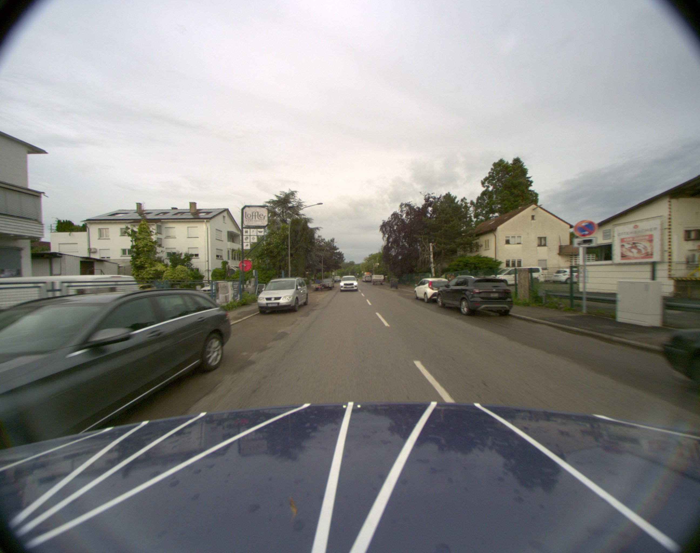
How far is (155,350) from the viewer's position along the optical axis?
300cm

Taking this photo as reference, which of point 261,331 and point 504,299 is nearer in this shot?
point 261,331

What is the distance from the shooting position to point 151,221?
3207 cm

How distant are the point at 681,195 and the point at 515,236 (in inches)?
716

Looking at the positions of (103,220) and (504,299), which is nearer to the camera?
(504,299)

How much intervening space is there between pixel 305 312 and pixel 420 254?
89.1ft

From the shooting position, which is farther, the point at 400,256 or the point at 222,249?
the point at 400,256

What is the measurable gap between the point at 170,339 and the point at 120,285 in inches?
258

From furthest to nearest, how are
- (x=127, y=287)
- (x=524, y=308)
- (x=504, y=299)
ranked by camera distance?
(x=524, y=308)
(x=504, y=299)
(x=127, y=287)

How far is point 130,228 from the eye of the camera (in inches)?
1080

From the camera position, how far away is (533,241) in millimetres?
29158

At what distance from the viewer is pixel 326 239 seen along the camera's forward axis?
63.9 m

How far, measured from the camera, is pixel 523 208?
30.2 m

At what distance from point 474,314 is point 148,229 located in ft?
115

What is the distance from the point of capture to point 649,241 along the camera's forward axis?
41.6 ft

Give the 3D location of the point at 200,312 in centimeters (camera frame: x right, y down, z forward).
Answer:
(-273, 60, 446)

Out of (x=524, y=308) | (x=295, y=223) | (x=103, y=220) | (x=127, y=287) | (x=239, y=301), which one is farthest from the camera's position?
(x=103, y=220)

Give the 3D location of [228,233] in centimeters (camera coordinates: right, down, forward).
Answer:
(-2025, -754, 4064)

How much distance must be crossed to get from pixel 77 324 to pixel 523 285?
14.5 m

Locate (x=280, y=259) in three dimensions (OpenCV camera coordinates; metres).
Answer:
(-8.18, -2.28, 28.22)

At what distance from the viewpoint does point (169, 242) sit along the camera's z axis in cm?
3290

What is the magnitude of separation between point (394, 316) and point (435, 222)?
25868mm

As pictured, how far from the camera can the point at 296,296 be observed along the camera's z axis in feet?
38.6
